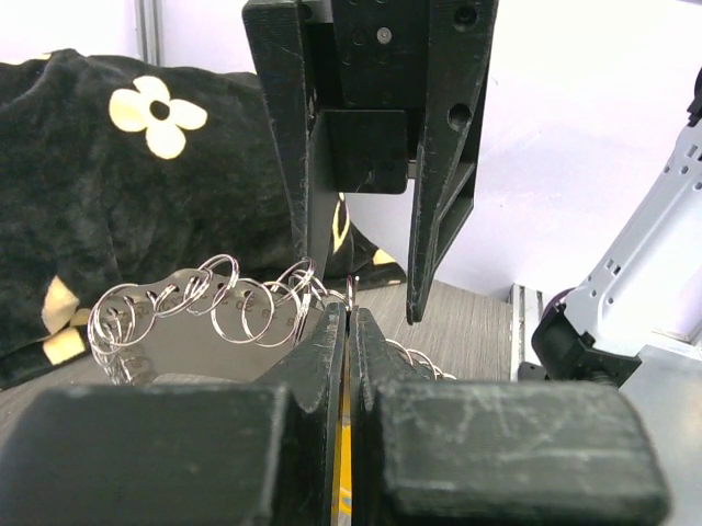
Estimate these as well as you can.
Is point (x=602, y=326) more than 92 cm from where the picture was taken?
no
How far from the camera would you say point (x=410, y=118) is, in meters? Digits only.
0.191
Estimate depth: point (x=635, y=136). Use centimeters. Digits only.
60.2
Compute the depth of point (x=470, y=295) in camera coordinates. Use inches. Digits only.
27.7
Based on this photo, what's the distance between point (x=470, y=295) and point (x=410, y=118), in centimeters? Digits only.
55.0
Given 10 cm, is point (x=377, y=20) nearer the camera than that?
no
